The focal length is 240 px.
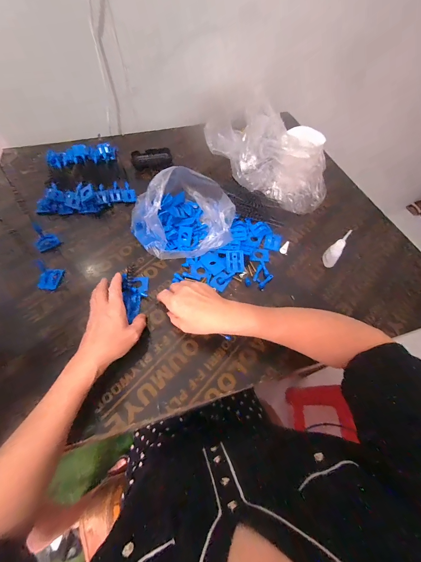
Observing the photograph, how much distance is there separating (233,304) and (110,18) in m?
0.766

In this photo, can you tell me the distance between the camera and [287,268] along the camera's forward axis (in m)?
0.503

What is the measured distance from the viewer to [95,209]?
0.575m

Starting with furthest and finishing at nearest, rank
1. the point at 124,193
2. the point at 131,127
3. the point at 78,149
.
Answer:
the point at 131,127
the point at 78,149
the point at 124,193

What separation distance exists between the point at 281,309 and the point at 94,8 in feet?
2.679

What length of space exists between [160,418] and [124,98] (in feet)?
2.796

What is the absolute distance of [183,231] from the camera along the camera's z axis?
52.3cm

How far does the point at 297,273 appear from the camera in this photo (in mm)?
495

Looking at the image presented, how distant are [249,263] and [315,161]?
0.256m

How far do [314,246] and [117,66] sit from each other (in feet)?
2.371

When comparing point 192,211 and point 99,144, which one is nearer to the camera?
point 192,211

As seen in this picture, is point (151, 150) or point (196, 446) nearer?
point (196, 446)

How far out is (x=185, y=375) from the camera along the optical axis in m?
0.386

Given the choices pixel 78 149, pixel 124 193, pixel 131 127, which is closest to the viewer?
pixel 124 193

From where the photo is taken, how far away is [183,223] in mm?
532

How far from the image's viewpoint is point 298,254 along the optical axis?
0.524 metres

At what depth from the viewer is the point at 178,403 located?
0.367 metres

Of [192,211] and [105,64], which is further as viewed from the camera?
[105,64]

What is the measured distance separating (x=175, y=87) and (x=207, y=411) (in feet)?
2.952

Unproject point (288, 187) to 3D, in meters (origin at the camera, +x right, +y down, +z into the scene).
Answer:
(0.184, -0.220, 0.561)

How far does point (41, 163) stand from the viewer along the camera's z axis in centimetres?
66.6

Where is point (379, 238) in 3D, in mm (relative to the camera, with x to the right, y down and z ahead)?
(376, -95, 528)

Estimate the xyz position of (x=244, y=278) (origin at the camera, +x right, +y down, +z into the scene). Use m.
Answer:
(0.069, -0.005, 0.480)
